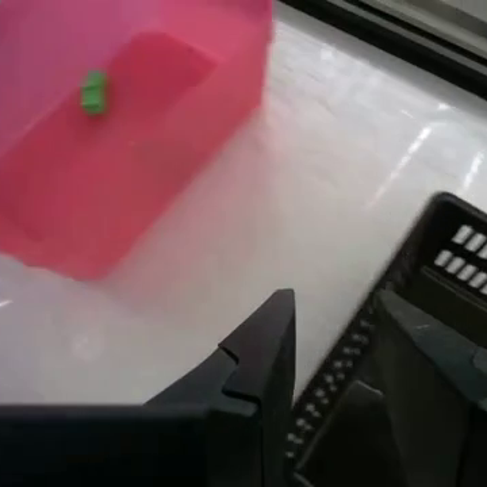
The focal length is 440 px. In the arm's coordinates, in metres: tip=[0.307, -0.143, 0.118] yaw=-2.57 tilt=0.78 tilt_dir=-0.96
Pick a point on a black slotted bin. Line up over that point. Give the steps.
Black slotted bin: pixel (471, 271)
Going straight down, the gripper lands at: (336, 362)
Offset right in the image: about 0.072 m
Offset up in the image: about 0.050 m
Image right, in the arm's axes = (cos(yaw), sin(yaw)) = (cos(-2.57), sin(-2.57)) = (-0.841, -0.541)
Image up, in the arm's axes = (-sin(yaw), cos(yaw)) = (0.541, -0.841)
Move = offset right * image right + offset up * image up = 0.072 * (-0.841, -0.541) + 0.050 * (0.541, -0.841) = (-0.034, -0.081) m
New position = tip + move = (0.307, -0.143) + (-0.034, -0.081) = (0.273, -0.224) m
Distance to move = sqrt((-0.034)^2 + (-0.081)^2) = 0.088 m
Lined up to begin with (within 0.02 m)? 0.088 >= 0.02, so no
